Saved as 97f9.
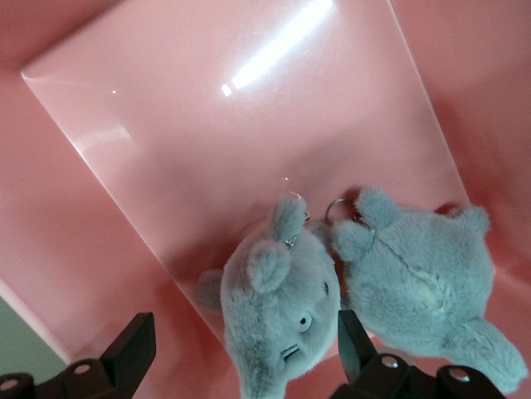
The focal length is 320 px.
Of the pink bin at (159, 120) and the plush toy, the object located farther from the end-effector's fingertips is the pink bin.
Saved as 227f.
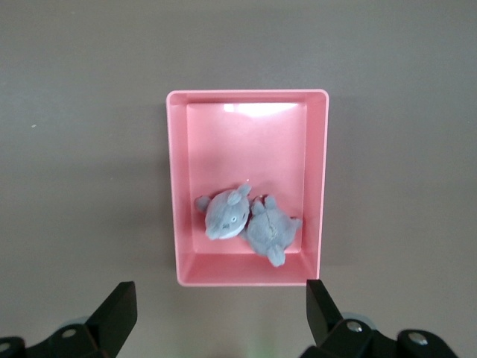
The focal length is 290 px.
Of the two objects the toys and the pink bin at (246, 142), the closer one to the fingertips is the toys.
